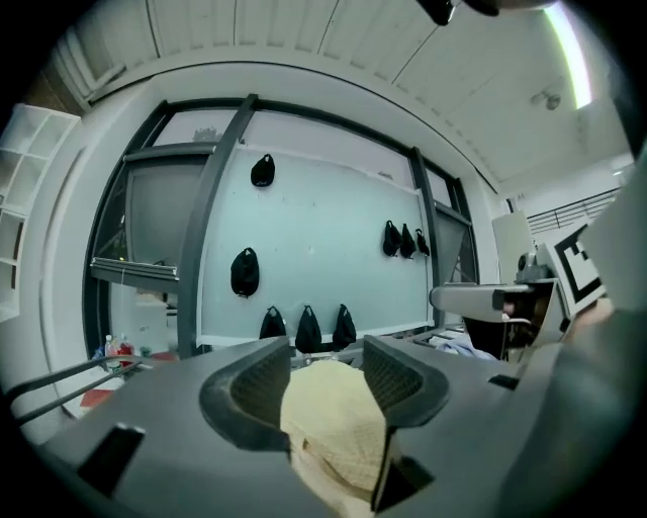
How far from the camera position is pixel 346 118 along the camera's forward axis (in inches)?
43.99

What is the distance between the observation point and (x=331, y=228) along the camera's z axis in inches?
37.62

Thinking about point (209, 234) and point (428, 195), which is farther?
point (428, 195)

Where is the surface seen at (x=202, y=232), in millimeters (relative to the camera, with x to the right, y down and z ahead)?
(-637, -150, 659)

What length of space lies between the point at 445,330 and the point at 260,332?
86.8cm

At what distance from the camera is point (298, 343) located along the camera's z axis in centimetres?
75.7

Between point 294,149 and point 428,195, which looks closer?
point 294,149

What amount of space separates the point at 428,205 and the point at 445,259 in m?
0.554

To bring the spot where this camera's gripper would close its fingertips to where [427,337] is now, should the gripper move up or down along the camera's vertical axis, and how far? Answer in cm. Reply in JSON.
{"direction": "down", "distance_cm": 24.1}

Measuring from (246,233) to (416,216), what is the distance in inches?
53.51

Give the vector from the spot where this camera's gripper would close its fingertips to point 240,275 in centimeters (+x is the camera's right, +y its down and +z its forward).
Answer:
(-41.7, 1.6, 56.1)

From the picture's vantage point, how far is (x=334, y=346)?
845 mm

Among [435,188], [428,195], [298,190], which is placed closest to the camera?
[298,190]

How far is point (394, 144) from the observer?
4.306ft

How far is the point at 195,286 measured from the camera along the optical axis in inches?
24.47

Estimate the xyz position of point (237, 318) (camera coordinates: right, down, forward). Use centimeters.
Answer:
(-47.1, 30.2, 71.7)

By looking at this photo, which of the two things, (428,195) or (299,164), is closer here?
(299,164)

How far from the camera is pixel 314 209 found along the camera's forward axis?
37.06 inches

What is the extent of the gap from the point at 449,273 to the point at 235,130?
85.95 inches

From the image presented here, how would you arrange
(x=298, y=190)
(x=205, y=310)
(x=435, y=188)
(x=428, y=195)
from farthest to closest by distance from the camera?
1. (x=435, y=188)
2. (x=428, y=195)
3. (x=298, y=190)
4. (x=205, y=310)

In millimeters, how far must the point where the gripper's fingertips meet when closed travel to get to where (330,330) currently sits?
828

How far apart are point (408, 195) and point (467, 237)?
1.055 metres

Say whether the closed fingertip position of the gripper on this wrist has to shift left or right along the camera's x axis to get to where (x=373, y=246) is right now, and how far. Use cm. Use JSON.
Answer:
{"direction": "right", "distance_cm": 32.1}

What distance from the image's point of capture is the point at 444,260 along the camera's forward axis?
1284mm

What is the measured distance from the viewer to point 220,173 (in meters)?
0.732

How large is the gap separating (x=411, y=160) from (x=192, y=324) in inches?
89.33

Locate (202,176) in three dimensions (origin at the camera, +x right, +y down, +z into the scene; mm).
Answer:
(-699, -480, 663)
